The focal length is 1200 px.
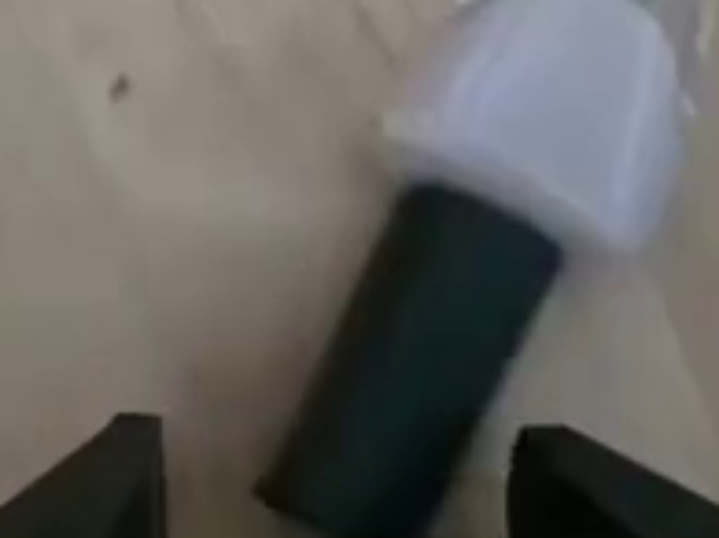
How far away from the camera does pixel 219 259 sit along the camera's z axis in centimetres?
11.3

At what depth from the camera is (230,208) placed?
114 millimetres

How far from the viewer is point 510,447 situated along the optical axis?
115mm

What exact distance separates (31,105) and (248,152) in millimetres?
22

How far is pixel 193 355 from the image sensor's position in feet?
0.36

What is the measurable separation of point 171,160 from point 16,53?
19 mm

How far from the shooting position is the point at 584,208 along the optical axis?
10.4 centimetres

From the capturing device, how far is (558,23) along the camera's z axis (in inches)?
4.22

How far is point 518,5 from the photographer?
0.11 metres

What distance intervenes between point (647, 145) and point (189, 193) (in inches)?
1.65

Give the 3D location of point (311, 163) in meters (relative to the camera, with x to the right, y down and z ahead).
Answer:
(-0.005, -0.010, 0.116)

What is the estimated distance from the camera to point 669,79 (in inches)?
4.34

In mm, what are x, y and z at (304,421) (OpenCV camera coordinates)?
(-5, 13, 103)

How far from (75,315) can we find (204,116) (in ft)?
0.08
